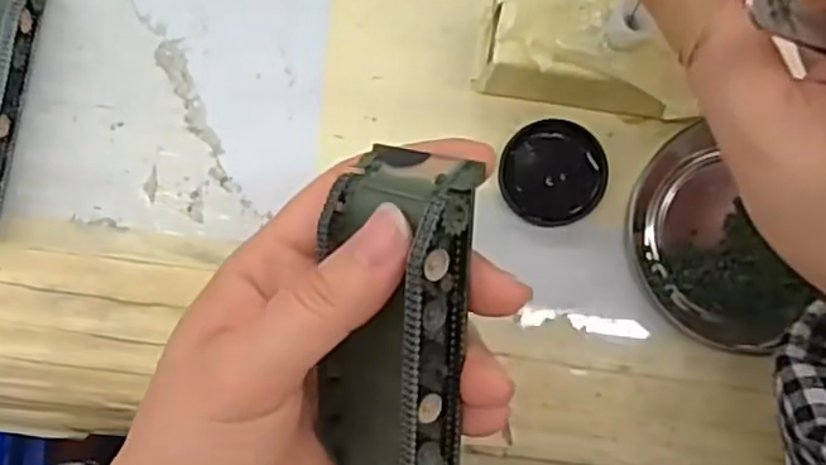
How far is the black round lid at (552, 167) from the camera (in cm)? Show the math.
Endpoints: (497, 173), (608, 173)
Physical span ≈ 3.9 cm
Apparent span = 608 - 497 = 111 px
Focal length ≈ 760 px
Distance = focal length · physical span / apparent span = 760 · 3.9 / 111 = 26.7 cm
